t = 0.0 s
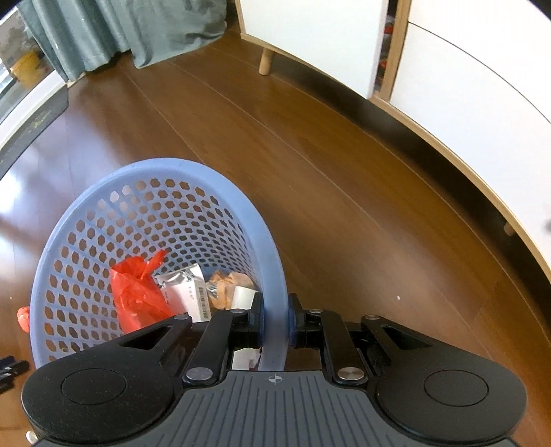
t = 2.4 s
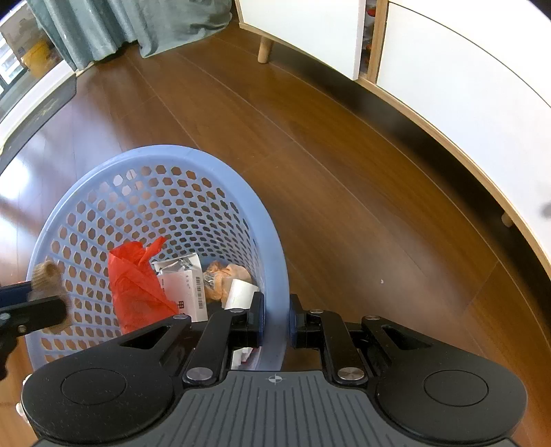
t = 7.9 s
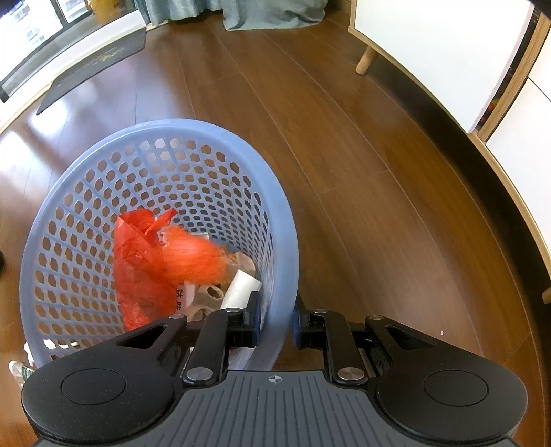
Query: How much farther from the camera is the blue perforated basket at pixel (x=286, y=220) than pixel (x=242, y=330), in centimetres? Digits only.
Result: 3.2
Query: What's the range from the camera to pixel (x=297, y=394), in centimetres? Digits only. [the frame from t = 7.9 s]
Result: 4.9
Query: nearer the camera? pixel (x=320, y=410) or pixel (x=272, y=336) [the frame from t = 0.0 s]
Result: pixel (x=320, y=410)
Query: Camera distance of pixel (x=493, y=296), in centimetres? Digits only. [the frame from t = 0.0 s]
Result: 26.8
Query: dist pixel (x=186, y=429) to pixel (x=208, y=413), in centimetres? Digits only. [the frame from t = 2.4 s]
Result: 0.6
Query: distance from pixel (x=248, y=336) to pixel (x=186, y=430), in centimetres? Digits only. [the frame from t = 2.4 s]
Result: 6.0
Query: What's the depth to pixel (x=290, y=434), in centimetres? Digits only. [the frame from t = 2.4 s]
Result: 3.9
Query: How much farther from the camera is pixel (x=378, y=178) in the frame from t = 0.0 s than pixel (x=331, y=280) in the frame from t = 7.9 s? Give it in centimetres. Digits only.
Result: 5.1
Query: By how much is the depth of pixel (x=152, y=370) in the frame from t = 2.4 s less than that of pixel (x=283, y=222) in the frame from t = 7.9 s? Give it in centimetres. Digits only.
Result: 7.9
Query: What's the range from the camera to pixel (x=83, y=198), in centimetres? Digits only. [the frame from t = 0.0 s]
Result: 15.3
